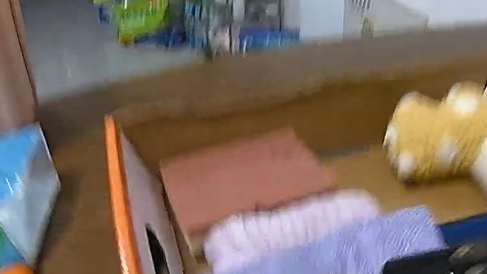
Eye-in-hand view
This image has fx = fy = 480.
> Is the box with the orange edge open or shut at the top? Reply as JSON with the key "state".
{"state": "open"}
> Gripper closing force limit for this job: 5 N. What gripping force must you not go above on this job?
5 N
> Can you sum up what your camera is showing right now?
A blurry view of a brown surface with an orange-edged box, a flat reddish-brown item, pale pink and lavender fabric-like items and a fuzzy yellow and white object, with colourful items in the background.
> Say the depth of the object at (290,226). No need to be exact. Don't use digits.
ten inches
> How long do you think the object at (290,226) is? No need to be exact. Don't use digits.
four inches
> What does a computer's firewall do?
It filters network traffic to block unwanted connections.
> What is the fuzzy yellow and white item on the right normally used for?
Cuddling or playing with
